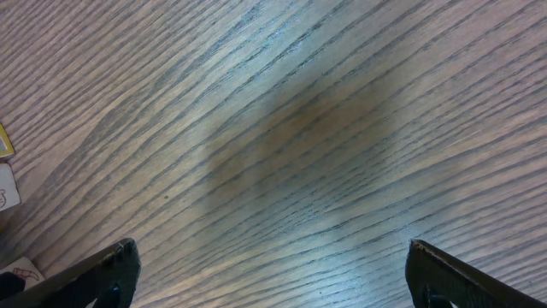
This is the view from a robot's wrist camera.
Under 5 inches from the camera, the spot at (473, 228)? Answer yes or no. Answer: no
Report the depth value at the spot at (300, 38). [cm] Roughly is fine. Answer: 15 centimetres
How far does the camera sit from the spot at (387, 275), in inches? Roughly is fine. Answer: 7 inches
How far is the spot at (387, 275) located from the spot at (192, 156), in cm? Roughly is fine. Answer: 14 centimetres
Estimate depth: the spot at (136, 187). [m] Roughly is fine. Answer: 0.18 metres
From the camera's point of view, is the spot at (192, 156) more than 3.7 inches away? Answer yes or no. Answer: yes
